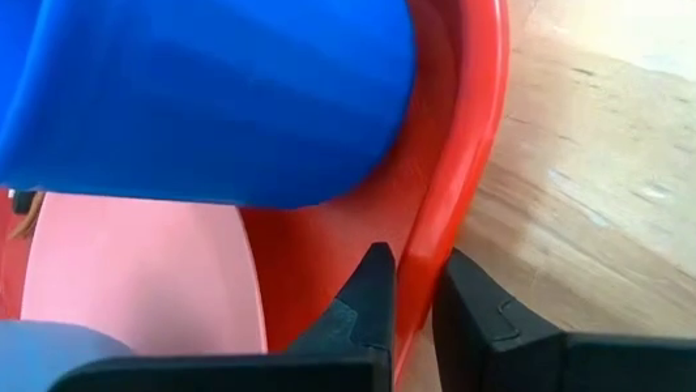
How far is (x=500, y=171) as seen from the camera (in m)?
0.109

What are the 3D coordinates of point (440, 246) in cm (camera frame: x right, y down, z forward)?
(2.0, 1.1, 9.1)

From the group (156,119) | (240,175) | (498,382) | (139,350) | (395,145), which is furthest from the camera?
(139,350)

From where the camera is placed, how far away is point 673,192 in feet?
0.285

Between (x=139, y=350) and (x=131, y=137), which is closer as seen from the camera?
(x=131, y=137)

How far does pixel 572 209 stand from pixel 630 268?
0.017m

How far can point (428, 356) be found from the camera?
4.36 inches

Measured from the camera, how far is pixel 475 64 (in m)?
0.092

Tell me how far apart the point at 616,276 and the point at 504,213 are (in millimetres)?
28

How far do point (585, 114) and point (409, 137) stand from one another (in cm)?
4.4

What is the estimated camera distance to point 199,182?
9.4cm

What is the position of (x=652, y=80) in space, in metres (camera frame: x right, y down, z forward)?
(0.068, -0.026, 0.091)

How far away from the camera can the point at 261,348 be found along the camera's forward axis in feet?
0.441

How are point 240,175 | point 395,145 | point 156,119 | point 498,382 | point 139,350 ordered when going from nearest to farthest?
1. point 498,382
2. point 156,119
3. point 240,175
4. point 395,145
5. point 139,350

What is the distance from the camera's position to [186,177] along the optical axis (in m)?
0.090

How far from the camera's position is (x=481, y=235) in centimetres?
11.0

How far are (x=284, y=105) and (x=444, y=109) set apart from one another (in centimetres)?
4.5

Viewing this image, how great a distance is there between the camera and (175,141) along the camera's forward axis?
0.266ft

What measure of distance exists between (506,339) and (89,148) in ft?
0.242

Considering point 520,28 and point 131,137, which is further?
point 520,28

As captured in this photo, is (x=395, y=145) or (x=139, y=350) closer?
(x=395, y=145)

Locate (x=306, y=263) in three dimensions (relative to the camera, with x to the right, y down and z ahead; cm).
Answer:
(-1.3, 2.1, 13.5)
